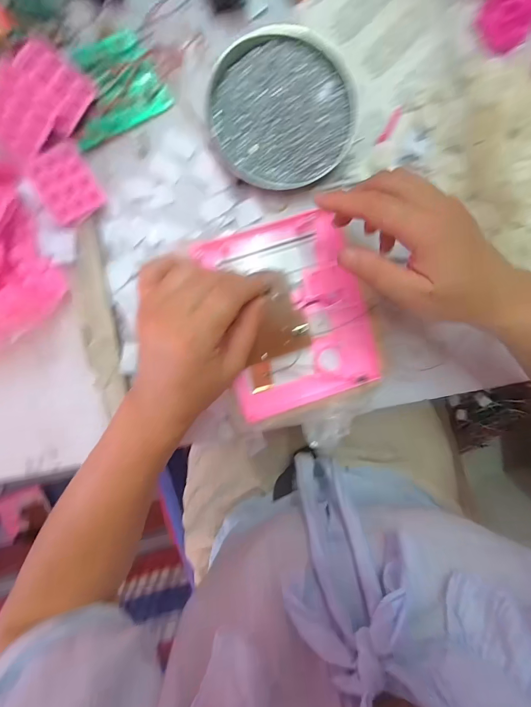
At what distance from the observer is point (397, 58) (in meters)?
0.328

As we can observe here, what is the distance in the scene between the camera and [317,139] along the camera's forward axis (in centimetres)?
31.4

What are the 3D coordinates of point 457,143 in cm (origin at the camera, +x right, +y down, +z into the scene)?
(18.9, -20.8, 32.8)

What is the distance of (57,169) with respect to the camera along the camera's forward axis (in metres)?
0.298

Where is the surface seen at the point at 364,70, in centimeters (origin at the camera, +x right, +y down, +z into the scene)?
(9.8, -27.9, 32.7)

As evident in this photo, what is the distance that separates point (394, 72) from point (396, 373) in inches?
11.73

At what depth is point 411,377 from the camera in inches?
13.49

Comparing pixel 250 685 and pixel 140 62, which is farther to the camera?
pixel 140 62

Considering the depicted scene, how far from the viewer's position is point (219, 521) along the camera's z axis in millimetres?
403

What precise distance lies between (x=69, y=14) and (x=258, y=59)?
17.0cm

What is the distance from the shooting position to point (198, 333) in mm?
207

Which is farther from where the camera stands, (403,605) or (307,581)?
(307,581)

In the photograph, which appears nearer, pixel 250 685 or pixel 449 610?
pixel 250 685

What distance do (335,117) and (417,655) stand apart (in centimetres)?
41.1

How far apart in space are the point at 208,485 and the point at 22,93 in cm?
42.9

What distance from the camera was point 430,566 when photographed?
0.231 m

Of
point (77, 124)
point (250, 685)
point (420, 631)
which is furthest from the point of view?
point (77, 124)

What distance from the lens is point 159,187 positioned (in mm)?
323

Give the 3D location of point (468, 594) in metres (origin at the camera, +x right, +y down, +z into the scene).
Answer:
(0.128, 0.152, 0.210)

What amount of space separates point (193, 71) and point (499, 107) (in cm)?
29.7

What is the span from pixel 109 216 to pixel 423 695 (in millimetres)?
408

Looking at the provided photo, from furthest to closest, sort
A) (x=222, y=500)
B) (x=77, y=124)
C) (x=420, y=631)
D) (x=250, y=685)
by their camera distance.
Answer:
(x=222, y=500)
(x=77, y=124)
(x=420, y=631)
(x=250, y=685)

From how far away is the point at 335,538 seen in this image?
0.255 m
